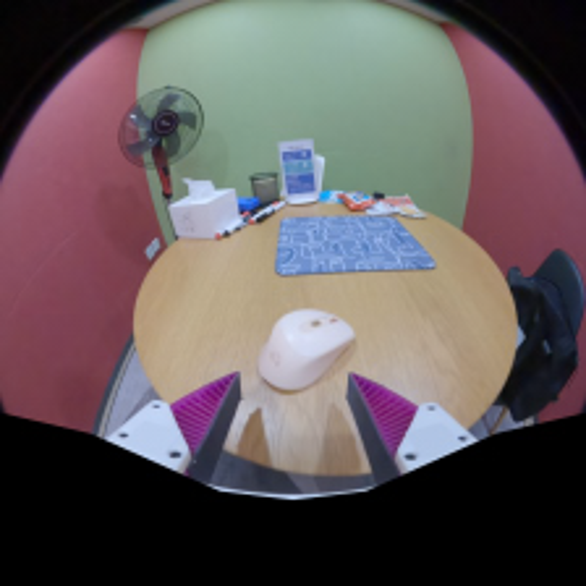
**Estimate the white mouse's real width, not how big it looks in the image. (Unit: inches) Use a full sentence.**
The real-world width of the white mouse is close to 2.8 inches.

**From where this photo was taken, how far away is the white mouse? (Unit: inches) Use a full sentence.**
Seen from the camera, the white mouse lies at a depth of 8.5 inches.

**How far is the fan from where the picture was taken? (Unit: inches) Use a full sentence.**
The fan is at a depth of 26.5 inches.

